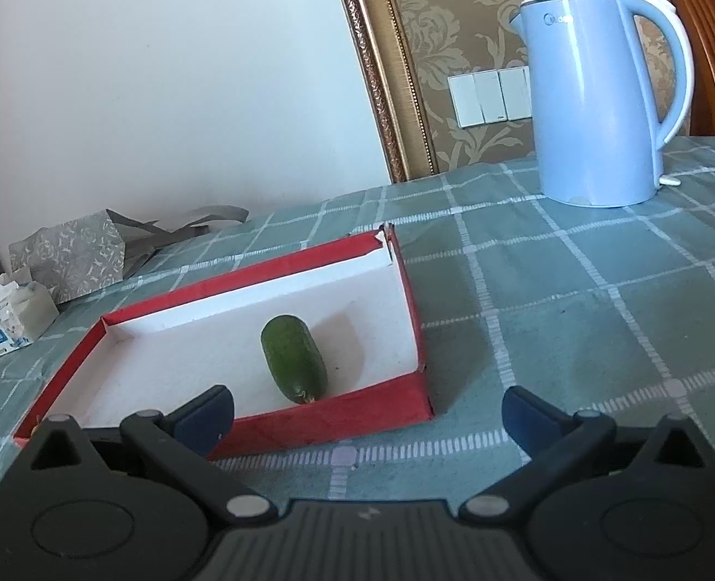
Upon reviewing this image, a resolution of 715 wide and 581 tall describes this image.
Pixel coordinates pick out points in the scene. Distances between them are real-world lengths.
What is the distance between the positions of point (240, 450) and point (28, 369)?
0.418 metres

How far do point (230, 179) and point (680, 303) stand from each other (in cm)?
80.1

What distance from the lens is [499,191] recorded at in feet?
1.529

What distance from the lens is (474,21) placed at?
0.547m

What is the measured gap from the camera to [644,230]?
302mm

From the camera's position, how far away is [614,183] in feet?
1.152

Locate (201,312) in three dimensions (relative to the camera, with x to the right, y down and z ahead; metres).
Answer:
(-0.150, 0.021, 0.375)

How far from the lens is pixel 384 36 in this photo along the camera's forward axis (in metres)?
0.567

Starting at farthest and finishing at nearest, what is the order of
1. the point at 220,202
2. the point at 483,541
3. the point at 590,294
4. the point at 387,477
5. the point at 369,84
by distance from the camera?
the point at 220,202
the point at 369,84
the point at 590,294
the point at 387,477
the point at 483,541

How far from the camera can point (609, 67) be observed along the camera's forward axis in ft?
1.000

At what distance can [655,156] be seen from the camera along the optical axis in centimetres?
33.3

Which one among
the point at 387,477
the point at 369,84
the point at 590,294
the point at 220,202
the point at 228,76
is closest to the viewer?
the point at 387,477

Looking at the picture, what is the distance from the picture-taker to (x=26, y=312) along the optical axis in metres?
0.479

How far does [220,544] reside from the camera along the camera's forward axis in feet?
0.153

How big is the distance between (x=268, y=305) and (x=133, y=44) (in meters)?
0.748

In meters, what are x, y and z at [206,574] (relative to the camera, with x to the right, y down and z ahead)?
(-0.020, 0.036, 0.040)

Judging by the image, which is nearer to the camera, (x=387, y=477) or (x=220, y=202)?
(x=387, y=477)

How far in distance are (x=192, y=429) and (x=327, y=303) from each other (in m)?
0.233

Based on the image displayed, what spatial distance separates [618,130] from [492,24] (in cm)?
35.5

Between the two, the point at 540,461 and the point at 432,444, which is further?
the point at 432,444

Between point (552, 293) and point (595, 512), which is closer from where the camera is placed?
point (595, 512)

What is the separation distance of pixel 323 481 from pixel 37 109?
3.692ft

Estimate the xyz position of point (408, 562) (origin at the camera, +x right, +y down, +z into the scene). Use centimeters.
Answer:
(0.7, 3.6, 4.5)
